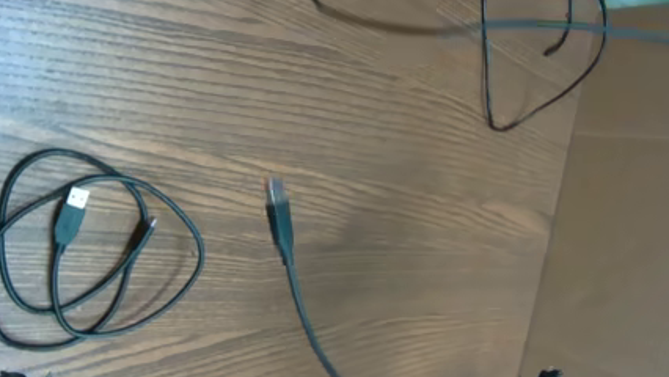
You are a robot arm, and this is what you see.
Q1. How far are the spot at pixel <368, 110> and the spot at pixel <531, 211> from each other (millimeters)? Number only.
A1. 444

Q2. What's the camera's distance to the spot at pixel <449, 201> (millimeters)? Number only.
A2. 700

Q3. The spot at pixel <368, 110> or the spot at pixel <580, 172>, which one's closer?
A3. spot at pixel <368, 110>

